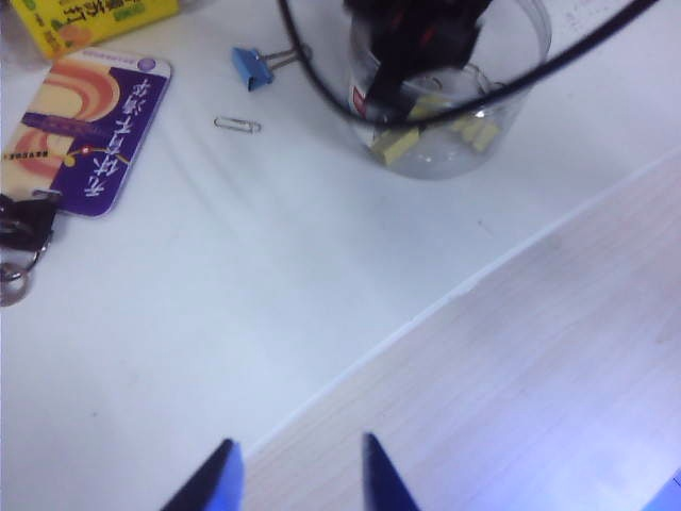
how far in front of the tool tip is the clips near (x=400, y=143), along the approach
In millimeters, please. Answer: Roughly 198 mm.
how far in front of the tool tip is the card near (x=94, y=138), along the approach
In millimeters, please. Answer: Roughly 204 mm.
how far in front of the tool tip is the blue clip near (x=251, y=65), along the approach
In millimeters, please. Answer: Roughly 249 mm.
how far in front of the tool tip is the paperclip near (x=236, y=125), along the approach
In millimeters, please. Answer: Roughly 223 mm.
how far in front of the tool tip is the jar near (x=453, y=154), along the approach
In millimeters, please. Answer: Roughly 217 mm.
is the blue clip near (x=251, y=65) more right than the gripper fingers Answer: No.
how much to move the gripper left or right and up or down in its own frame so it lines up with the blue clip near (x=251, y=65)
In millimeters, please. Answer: Left 53 mm, then up 38 mm.
